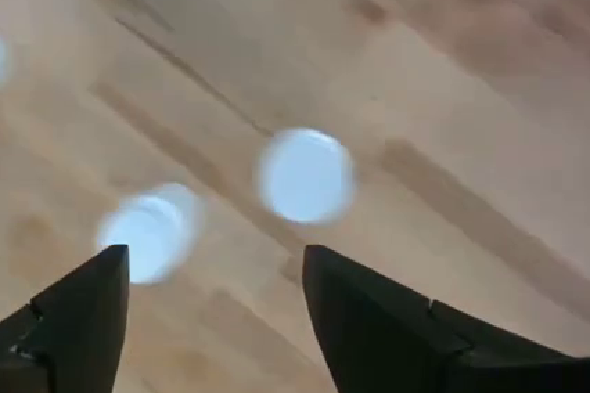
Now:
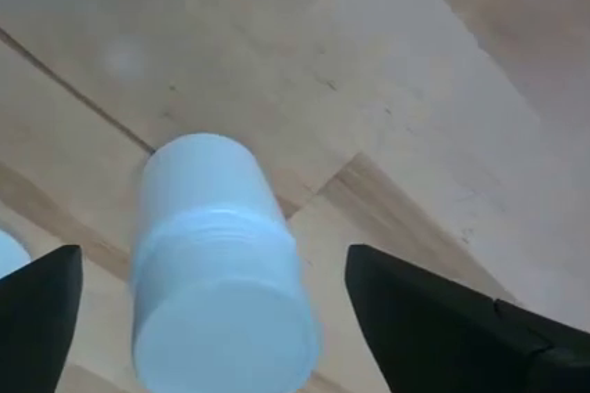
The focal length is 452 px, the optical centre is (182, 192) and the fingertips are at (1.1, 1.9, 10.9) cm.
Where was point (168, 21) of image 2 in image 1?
[280, 68]
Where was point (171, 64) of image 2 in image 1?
[281, 89]
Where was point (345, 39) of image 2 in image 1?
[377, 73]
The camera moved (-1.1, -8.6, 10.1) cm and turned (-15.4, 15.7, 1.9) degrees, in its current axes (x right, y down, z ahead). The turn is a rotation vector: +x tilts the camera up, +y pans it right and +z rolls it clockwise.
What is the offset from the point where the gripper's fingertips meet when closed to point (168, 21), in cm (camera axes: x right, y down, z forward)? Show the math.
Match in image 1: (280, 68)
Lens distortion: small
Without the rotation = (280, 68) rotated by (15.4, -15.7, -1.9) degrees = (151, -74)
Shift in y = -74 − 21 = -95 px
Pixels from centre = -74 − 192 = -266 px
Depth = (focal length × move down − pixels from centre × move ahead) ÷ shift = (452 × (-8.6) − (-266) × 10.1) ÷ (-95) = (-3887.2 − (-2686.6)) ÷ (-95) = -1200.6 ÷ (-95) = 12.6 cm
Right of the camera = (x − centre x) × depth ÷ focal length = (168 − 182) × 12.6 ÷ 452 = -0.4 cm
Down from the camera = (y − centre y) × depth ÷ focal length = (21 − 192) × 12.6 ÷ 452 = -4.8 cm
From the fingertips = (right, down, depth) − fingertips = (-0.4, -4.8, 12.6) − (1.1, 1.9, 10.9) = (-1.5, -6.7, 1.7) cm
Would closing now pinch that exact spot? no
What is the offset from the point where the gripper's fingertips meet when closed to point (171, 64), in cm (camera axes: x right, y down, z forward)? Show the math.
Match in image 1: (281, 89)
Lens distortion: small
Without the rotation = (281, 89) rotated by (15.4, -15.7, -1.9) degrees = (153, -49)
Shift in y = -49 − 64 = -113 px
Pixels from centre = -49 − 192 = -241 px
Depth = (focal length × move down − pixels from centre × move ahead) ÷ shift = (452 × (-8.6) − (-241) × 10.1) ÷ (-113) = (-3887.2 − (-2434.1)) ÷ (-113) = -1453.1 ÷ (-113) = 12.9 cm
Right of the camera = (x − centre x) × depth ÷ focal length = (171 − 182) × 12.9 ÷ 452 = -0.3 cm
Down from the camera = (y − centre y) × depth ÷ focal length = (64 − 192) × 12.9 ÷ 452 = -3.7 cm
From the fingertips = (right, down, depth) − fingertips = (-0.3, -3.7, 12.9) − (1.1, 1.9, 10.9) = (-1.4, -5.6, 2.0) cm
Would closing now pinch that exact spot? no
